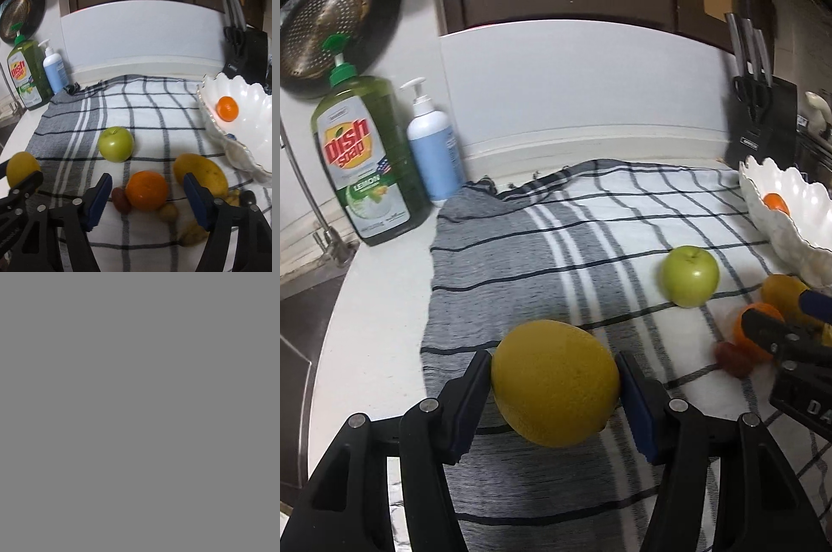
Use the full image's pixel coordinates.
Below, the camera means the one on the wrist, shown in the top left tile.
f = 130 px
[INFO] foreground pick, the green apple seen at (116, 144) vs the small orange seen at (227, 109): the green apple
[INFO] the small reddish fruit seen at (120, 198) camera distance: 13.7 cm
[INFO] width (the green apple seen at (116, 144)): 4.8 cm
